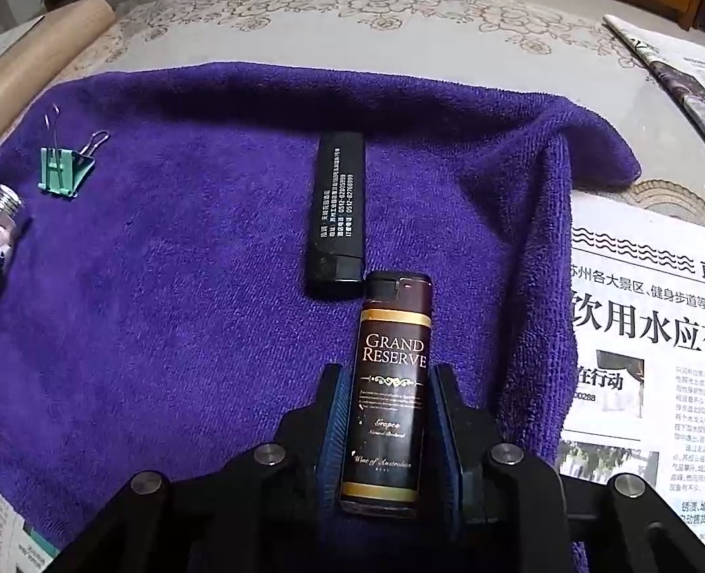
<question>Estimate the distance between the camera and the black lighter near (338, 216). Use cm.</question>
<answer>15.1 centimeters</answer>
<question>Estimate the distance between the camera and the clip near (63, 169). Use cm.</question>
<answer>18.7 centimeters</answer>
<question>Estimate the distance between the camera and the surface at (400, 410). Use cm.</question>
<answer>11.6 centimeters</answer>
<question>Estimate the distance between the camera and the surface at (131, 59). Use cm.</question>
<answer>28.7 centimeters</answer>
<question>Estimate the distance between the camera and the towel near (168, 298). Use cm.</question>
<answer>15.3 centimeters</answer>
